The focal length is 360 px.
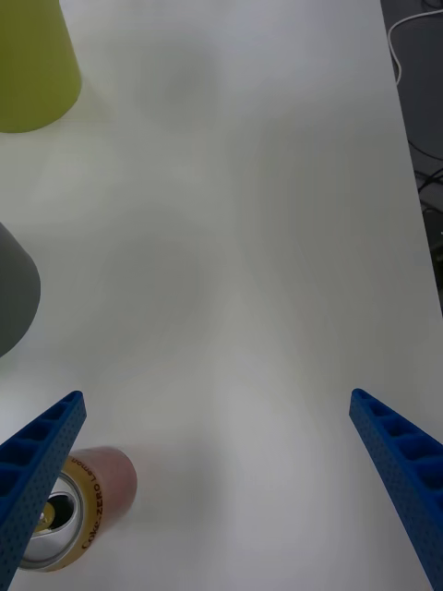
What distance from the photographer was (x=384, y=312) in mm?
392

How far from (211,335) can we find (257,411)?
3.46 inches

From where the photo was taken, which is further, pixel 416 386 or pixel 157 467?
pixel 416 386

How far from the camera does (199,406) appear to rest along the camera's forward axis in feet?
1.163

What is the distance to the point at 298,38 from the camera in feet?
1.738

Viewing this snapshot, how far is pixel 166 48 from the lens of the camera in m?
0.520

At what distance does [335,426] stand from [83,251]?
325mm

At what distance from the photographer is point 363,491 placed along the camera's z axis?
1.091 feet

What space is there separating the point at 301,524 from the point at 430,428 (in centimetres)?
15.7

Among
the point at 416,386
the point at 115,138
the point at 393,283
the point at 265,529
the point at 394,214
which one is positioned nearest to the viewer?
the point at 265,529

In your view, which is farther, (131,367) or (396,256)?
(396,256)

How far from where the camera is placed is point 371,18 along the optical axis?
1.794 feet

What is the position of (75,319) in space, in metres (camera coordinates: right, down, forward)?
(-0.153, 0.023, 0.383)

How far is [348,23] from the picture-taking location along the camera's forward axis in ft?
1.778

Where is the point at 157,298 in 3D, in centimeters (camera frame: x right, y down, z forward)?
(-6.7, 0.1, 39.2)

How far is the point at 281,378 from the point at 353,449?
0.094 meters

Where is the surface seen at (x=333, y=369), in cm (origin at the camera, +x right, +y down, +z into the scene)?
(11.6, 7.4, 37.0)

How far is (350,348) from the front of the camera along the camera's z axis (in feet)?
1.239

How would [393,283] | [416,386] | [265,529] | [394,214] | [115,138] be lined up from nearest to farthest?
[265,529] < [416,386] < [393,283] < [394,214] < [115,138]

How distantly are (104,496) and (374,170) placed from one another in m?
0.454

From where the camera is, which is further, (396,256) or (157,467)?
(396,256)

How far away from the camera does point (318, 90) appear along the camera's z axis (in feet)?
1.631

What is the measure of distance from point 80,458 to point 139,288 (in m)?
0.192
